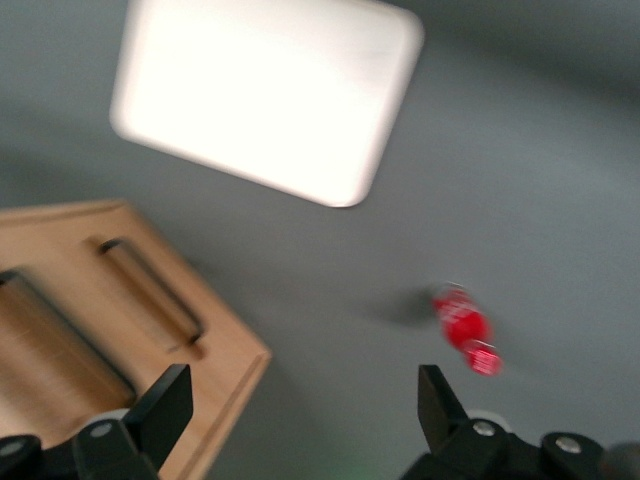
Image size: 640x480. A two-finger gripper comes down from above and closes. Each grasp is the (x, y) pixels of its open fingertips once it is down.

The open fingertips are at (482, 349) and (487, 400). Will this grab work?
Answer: No

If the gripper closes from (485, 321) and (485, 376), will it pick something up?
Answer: Yes

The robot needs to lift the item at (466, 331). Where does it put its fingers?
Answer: [[445, 350], [506, 344]]

